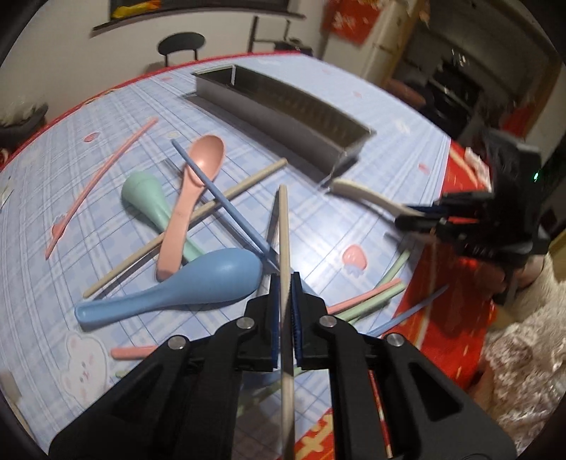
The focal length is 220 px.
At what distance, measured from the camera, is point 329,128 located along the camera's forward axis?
283 millimetres

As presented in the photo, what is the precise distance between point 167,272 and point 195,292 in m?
0.027

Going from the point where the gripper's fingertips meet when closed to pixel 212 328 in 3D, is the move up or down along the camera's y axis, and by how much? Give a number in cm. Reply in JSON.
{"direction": "down", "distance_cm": 3.2}

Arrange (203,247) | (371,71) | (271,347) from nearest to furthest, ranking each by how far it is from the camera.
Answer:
1. (271,347)
2. (203,247)
3. (371,71)

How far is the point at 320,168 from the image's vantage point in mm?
237

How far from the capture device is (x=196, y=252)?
14.9 cm

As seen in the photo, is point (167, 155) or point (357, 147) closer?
point (167, 155)

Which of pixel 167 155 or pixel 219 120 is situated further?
pixel 219 120

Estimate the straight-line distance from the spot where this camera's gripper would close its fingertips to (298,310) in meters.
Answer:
0.040

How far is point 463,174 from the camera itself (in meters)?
0.369

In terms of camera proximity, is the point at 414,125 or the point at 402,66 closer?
the point at 414,125

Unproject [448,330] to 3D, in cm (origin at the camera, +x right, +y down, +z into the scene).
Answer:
(16.9, 10.5, 15.5)

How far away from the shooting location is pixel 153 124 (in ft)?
0.769

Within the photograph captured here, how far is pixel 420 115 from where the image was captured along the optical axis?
515 mm

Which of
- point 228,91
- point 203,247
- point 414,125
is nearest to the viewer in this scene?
point 203,247

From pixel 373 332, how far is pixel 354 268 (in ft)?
0.188

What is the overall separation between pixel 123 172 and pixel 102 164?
1.72 inches

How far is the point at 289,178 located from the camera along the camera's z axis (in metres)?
0.218

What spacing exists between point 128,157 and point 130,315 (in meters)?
0.177

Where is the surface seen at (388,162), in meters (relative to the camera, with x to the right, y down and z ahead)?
(0.156, -0.095, 0.285)

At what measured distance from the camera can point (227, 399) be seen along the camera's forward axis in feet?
0.146

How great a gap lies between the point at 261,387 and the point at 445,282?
8.35 inches

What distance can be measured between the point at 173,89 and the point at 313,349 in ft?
1.418

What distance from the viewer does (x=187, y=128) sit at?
239 mm

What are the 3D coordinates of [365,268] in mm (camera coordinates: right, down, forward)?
(72, 36, 177)

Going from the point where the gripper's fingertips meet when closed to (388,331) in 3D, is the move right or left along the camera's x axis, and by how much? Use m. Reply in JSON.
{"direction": "right", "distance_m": 0.086}

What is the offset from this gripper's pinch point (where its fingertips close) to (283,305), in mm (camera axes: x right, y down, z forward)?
(0, 6, -24)
